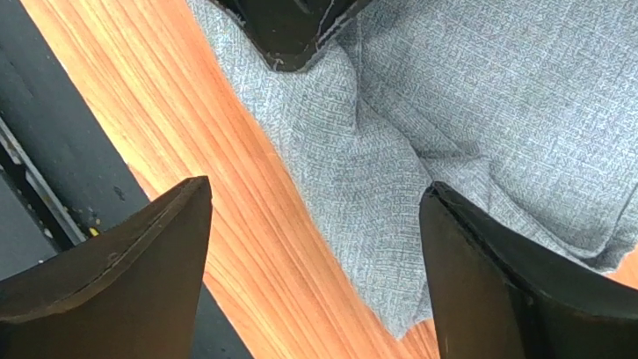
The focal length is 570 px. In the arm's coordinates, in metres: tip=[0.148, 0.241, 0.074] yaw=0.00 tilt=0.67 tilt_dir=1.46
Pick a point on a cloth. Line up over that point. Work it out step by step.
Cloth: pixel (518, 81)
Where the gripper would land: (304, 157)
Offset right in the picture ≈ 0.082 m
Offset up in the picture ≈ 0.019 m
Picture right, in the arm's axes = (cos(yaw), sin(yaw)) = (cos(0.00), sin(0.00)) = (1.000, 0.000)
Picture up, in the arm's axes = (-sin(yaw), cos(yaw)) = (0.000, 1.000)
Move = offset right × picture right + offset up × picture up = 0.082 × (1.000, 0.000) + 0.019 × (0.000, 1.000) = (0.082, 0.019) m
Target = tip + move = (0.148, 0.241) + (0.082, 0.019) = (0.230, 0.260) m
Distance to move = √(0.082² + 0.019²) = 0.084 m
Lined up before moving (within 0.02 m)? 0.084 ≥ 0.02, so no
